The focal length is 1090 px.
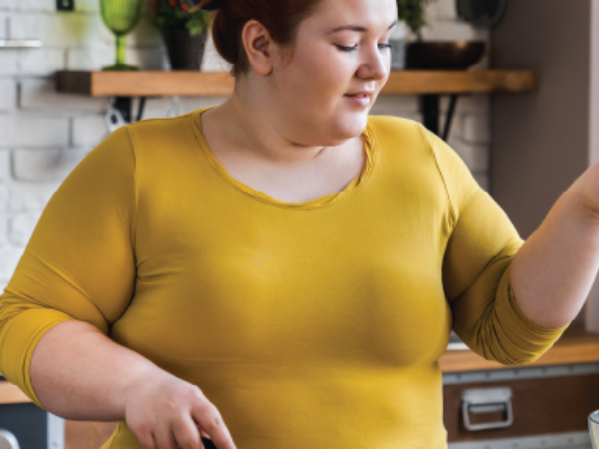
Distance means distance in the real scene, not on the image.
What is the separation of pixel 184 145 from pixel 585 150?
1.57 metres

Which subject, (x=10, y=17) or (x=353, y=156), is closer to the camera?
(x=353, y=156)

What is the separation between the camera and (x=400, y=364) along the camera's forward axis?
3.73ft

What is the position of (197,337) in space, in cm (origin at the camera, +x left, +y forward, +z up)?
(10, 110, -11)

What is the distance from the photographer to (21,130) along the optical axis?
8.43 ft

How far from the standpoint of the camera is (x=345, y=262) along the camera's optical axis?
3.64 ft

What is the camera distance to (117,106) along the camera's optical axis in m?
2.62

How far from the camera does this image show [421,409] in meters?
1.16

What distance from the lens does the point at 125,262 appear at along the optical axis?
1.11 m

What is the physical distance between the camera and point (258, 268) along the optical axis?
109cm

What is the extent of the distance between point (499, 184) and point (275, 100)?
74.5 inches

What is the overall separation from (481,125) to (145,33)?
933mm

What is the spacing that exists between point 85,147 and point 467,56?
97 cm

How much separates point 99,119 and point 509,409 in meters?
1.17

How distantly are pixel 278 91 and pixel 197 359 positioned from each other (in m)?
0.28

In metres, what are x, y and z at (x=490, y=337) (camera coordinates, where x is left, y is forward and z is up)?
(-0.21, 1.20, -0.13)

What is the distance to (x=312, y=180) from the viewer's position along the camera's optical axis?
1161 millimetres

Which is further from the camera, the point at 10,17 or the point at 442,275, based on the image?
the point at 10,17

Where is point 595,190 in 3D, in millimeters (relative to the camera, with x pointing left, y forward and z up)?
(-276, 1012, 31)

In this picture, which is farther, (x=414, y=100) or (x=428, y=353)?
(x=414, y=100)

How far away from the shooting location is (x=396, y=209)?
1149 mm
